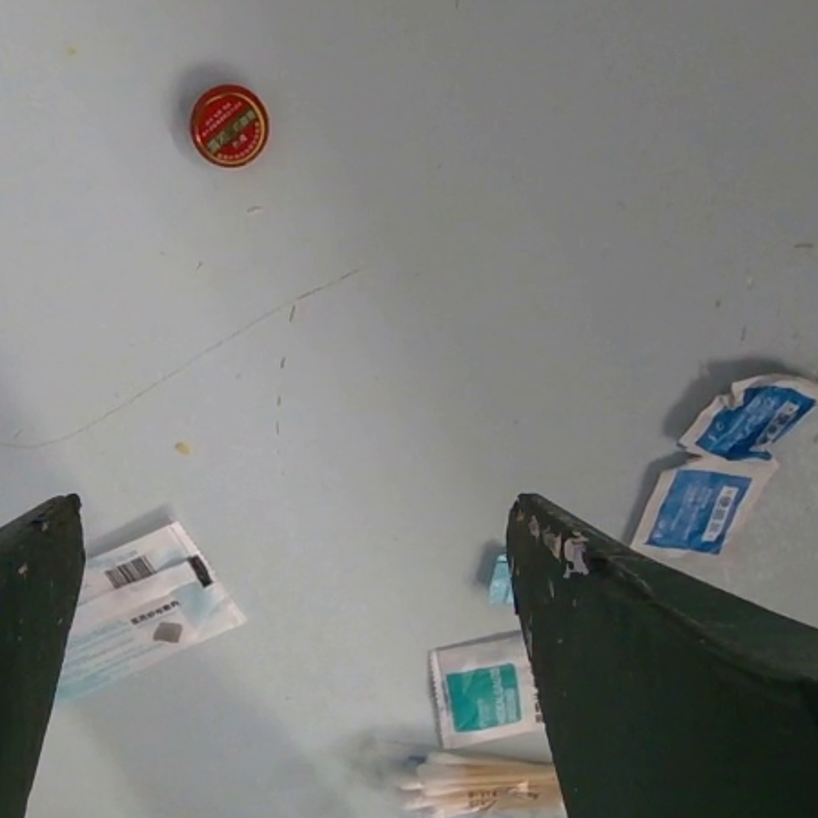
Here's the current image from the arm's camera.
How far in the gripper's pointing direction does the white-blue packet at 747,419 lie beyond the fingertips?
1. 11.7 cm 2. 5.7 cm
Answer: 1
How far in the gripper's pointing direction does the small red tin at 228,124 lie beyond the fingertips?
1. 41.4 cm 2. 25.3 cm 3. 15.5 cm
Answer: 3
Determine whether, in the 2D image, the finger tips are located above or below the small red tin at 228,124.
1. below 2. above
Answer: 1
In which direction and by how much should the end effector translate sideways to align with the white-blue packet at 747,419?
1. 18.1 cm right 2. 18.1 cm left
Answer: 1
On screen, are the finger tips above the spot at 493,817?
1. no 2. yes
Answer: 2
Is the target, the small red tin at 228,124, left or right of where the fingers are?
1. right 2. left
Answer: 2
